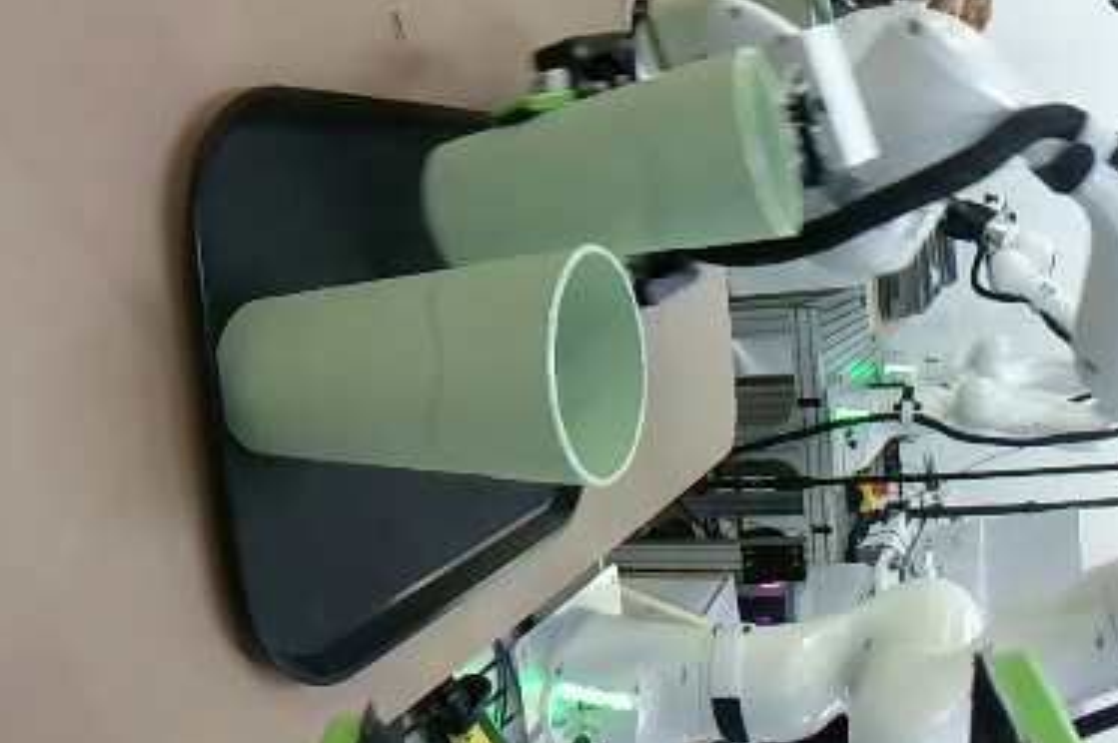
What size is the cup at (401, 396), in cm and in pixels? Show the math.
Actual span ≈ 16.8 cm
Edge pixels: (229, 424), (643, 357)
Span in pixels = sqrt((643 - 229)^2 + (424 - 357)^2) = 419 px
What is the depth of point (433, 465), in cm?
38.7
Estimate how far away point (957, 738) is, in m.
0.82
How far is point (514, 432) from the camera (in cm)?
35.7
